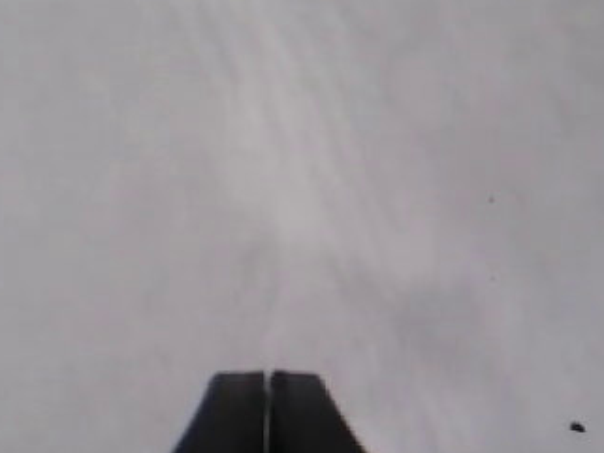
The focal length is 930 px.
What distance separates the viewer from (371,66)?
0.917ft

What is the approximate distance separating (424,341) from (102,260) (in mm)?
91

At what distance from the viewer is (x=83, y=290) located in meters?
0.243

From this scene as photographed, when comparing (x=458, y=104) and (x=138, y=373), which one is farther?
(x=458, y=104)

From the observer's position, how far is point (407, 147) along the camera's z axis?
0.899 ft

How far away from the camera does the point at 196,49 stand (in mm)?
270

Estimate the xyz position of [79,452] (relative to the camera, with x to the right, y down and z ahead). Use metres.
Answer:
(-0.055, 0.056, 0.232)

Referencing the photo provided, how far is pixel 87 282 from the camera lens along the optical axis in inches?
9.62

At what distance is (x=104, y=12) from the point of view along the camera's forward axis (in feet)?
0.876

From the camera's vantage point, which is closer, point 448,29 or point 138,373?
point 138,373

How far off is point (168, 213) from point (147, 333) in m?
0.034

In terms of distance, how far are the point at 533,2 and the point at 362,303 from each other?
0.379ft

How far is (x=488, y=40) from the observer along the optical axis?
0.290 metres

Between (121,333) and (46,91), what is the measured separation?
0.072 meters

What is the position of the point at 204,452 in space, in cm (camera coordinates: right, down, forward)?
(-1.0, 2.3, 9.4)

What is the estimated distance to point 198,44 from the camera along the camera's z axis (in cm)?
27.0

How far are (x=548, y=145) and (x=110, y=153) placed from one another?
0.131m

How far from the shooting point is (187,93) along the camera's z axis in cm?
26.5

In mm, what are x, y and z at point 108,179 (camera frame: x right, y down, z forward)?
(-53, -13, 253)

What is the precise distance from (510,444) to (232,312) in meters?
0.083
